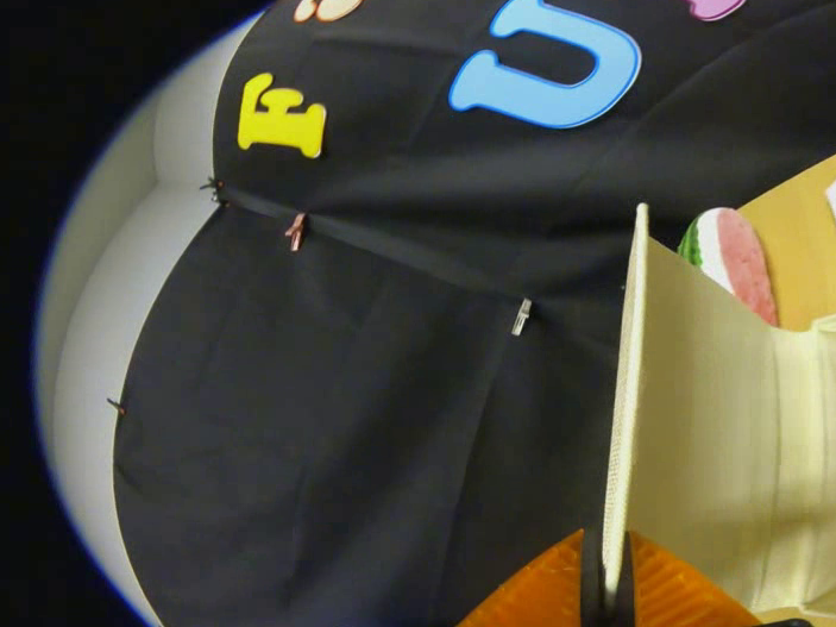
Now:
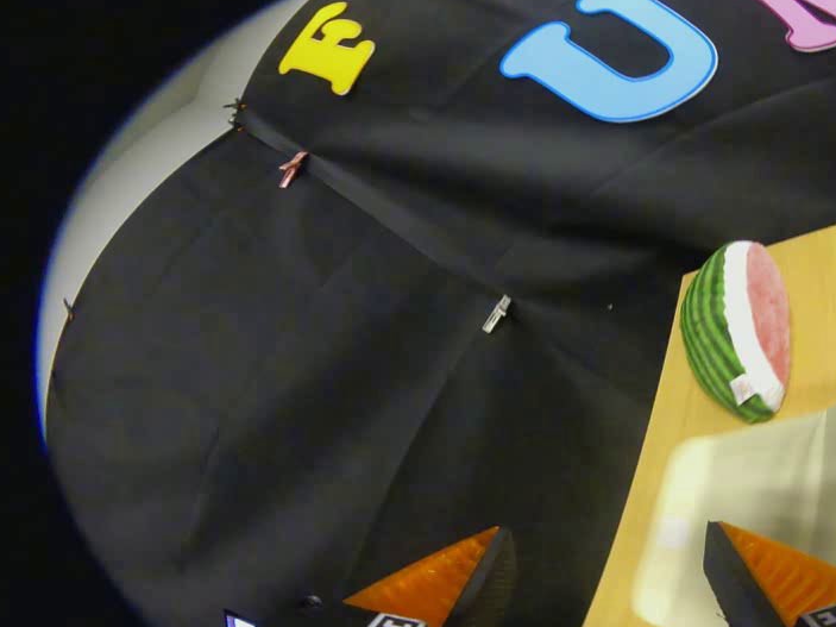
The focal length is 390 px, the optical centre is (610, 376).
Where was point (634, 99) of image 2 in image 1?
[579, 103]
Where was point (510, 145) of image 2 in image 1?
[486, 169]
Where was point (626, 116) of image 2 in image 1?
[577, 119]
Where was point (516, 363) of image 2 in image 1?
[550, 356]
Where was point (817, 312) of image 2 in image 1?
[796, 261]
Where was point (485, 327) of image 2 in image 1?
[514, 331]
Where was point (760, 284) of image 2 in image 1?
[731, 247]
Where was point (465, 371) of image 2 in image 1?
[507, 373]
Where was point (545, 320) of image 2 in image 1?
[567, 313]
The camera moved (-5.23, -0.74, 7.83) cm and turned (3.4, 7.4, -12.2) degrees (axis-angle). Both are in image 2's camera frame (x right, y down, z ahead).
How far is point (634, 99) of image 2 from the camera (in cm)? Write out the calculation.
Match in image 1: (579, 103)
Lens distortion: too large to triangulate
Depth by eye ~ 51.8 cm
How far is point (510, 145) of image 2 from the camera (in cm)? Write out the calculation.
Match in image 1: (486, 169)
Lens distortion: too large to triangulate
Depth by eye ~ 62.4 cm
